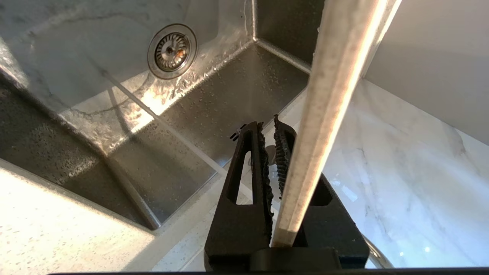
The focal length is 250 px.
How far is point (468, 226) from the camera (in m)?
0.512
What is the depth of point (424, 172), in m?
0.576
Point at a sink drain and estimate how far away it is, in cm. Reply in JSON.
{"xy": [172, 50], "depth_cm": 50.0}
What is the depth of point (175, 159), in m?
0.513
